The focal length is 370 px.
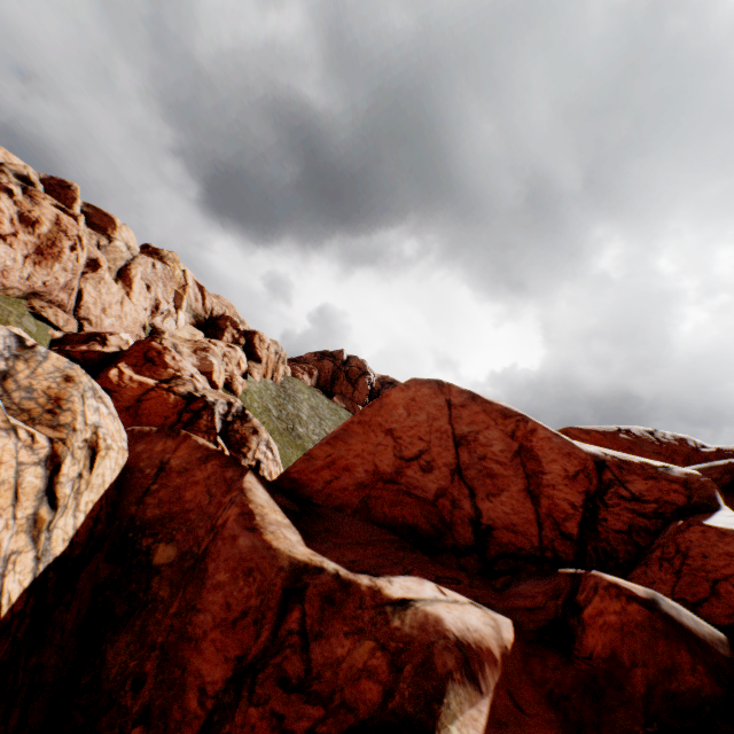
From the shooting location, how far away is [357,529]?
589 inches

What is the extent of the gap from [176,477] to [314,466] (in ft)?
23.6

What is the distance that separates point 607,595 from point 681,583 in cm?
448

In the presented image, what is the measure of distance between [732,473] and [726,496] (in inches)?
73.3

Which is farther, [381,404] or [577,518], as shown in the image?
[381,404]

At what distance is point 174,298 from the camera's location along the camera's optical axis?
39.4 m

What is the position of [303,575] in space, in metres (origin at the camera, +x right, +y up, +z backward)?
(-1.76, -5.77, -10.17)

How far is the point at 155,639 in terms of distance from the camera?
392 inches

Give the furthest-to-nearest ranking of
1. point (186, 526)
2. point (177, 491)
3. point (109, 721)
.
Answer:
point (177, 491) > point (186, 526) > point (109, 721)

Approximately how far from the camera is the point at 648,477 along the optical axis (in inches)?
672

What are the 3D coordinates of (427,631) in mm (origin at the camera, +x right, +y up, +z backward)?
(1371, -6021, -8359)

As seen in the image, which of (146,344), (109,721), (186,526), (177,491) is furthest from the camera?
(146,344)

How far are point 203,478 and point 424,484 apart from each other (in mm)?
11107

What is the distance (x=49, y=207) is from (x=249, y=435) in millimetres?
18413

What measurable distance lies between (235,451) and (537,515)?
1562 centimetres

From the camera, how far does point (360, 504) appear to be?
1908cm

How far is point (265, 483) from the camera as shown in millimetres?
14211

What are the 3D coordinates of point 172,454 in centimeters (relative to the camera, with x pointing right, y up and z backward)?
(-816, -368, -1541)

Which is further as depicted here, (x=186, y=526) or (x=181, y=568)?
(x=186, y=526)

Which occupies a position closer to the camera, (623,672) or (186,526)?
(623,672)

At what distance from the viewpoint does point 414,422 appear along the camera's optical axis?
72.0 feet

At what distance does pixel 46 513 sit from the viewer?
9844mm

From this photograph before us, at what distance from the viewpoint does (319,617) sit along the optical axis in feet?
30.4
